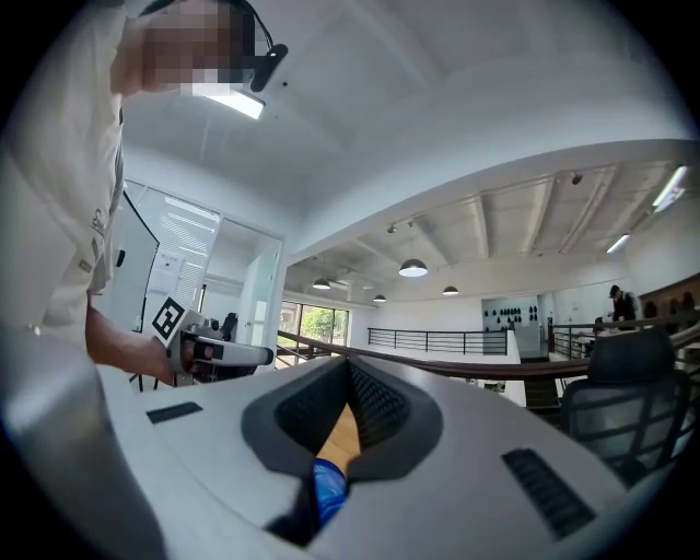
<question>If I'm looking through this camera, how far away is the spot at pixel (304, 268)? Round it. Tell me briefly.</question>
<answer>Around 19 feet.</answer>
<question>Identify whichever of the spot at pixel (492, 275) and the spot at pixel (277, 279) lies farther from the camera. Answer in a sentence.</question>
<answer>The spot at pixel (492, 275) lies farther out.</answer>
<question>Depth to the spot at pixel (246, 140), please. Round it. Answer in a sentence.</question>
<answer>Its depth is about 6 feet.</answer>
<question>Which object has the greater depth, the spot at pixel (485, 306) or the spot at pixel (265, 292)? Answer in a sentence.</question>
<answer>The spot at pixel (485, 306) is deeper.</answer>
